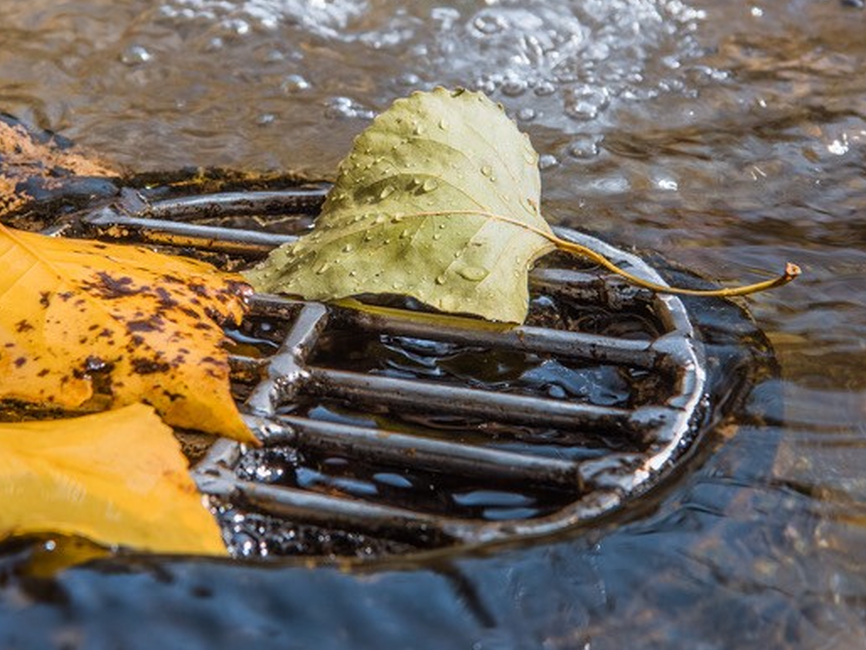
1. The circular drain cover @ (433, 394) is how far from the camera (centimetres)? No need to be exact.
The depth is 40 centimetres.
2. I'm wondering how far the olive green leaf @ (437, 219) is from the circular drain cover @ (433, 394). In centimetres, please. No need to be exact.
They're about 4 centimetres apart.
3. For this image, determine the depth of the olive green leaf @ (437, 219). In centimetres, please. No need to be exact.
The camera is 42 centimetres from the olive green leaf @ (437, 219).
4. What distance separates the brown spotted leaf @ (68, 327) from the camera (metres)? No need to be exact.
I'd say 0.40 metres.
